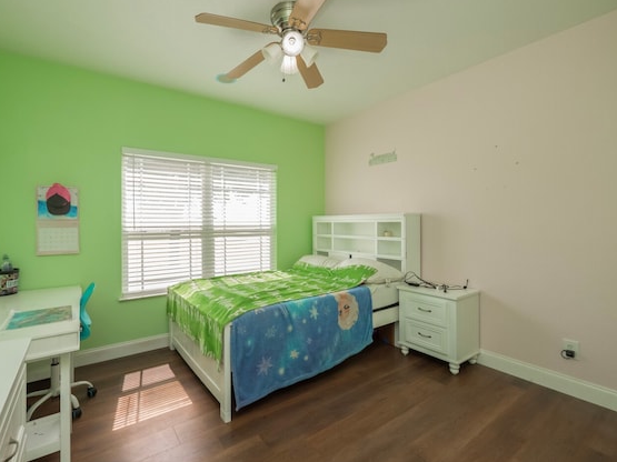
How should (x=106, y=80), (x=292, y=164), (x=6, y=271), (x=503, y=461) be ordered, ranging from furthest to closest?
1. (x=292, y=164)
2. (x=106, y=80)
3. (x=6, y=271)
4. (x=503, y=461)

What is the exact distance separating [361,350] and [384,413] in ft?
2.80

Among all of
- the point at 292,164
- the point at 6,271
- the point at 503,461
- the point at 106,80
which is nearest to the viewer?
the point at 503,461

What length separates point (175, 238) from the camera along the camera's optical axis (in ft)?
10.2

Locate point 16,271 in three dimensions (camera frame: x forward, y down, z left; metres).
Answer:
(2.22, 0.32, 2.30)

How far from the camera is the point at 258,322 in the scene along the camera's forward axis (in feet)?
6.91

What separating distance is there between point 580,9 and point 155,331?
14.2ft

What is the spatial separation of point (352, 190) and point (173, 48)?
2578mm

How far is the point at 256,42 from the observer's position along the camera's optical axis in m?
2.29

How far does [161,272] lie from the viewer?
10.0ft

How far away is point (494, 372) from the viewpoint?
8.98 feet

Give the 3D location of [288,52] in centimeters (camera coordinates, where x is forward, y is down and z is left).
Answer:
(180, -109, 13)

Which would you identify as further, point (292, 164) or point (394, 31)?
point (292, 164)

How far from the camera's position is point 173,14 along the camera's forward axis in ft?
6.39

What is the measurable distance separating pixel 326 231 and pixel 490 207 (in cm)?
199

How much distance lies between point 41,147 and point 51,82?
572 millimetres

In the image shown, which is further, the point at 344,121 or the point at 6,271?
the point at 344,121

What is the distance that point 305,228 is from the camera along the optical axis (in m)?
4.25

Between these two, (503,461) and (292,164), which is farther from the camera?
(292,164)

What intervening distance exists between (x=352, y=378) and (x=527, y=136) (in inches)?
97.3

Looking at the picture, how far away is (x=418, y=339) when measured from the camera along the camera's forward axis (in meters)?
2.95

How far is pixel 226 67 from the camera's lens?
2633 millimetres

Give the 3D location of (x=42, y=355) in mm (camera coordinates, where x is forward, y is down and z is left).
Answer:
(1379, 604, 1285)
